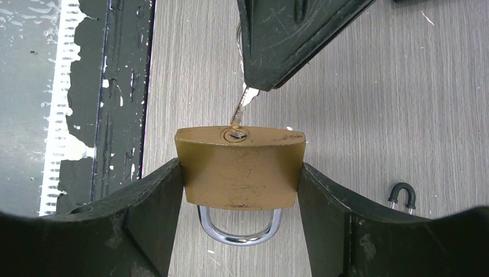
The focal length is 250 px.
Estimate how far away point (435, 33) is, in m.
0.33
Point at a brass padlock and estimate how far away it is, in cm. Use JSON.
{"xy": [241, 161], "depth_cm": 12.7}
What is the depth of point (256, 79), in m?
0.11
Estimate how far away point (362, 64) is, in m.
0.33
